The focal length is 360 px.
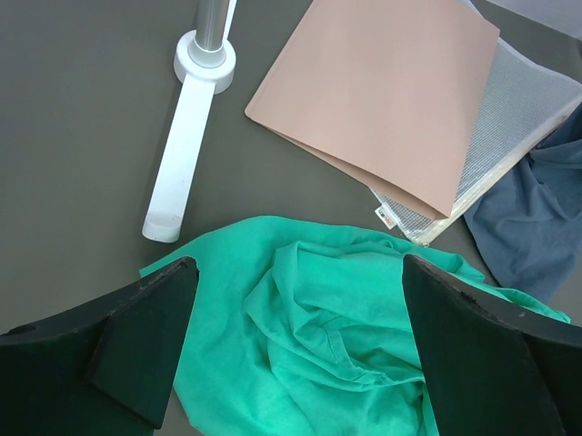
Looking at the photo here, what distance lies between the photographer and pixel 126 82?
0.339 m

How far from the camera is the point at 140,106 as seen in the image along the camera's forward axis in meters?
0.336

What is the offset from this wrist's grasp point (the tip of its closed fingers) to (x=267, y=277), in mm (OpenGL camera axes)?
(-23, -27, -129)

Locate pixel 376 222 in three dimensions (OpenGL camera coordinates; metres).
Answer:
(0.085, -0.004, -0.374)

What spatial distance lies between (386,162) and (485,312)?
0.983ft

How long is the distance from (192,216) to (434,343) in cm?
25.5

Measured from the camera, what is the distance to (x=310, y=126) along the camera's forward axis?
36.8cm

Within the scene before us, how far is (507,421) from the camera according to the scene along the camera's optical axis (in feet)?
0.244

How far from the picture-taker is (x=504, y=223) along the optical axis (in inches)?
15.29

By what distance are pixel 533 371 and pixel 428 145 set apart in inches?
14.14

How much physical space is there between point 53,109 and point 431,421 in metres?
0.422

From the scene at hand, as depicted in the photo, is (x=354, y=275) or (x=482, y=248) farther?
(x=482, y=248)

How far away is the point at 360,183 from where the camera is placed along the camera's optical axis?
38.1 centimetres

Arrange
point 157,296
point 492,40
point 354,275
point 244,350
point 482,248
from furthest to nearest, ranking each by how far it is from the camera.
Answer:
point 492,40
point 482,248
point 354,275
point 244,350
point 157,296

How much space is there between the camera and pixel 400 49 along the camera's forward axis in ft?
1.402

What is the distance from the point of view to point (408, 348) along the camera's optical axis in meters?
0.294

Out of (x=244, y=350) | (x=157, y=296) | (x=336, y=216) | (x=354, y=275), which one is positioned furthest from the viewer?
(x=336, y=216)

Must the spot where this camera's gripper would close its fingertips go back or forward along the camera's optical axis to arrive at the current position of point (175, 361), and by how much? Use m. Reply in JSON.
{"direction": "back", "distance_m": 0.024}

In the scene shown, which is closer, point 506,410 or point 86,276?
point 506,410

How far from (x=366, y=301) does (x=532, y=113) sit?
353 mm

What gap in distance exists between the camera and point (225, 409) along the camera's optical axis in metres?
0.272

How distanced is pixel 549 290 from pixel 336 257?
26.2cm

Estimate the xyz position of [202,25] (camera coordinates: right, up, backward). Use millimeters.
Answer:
(-79, 164, -298)

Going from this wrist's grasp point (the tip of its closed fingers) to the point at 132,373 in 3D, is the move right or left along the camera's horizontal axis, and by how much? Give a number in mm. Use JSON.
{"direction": "left", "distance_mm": 45}

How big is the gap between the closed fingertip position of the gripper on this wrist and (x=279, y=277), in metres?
0.124

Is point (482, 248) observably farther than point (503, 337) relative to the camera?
Yes

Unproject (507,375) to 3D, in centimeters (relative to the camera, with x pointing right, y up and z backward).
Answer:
(4.4, -3.2, -7.3)
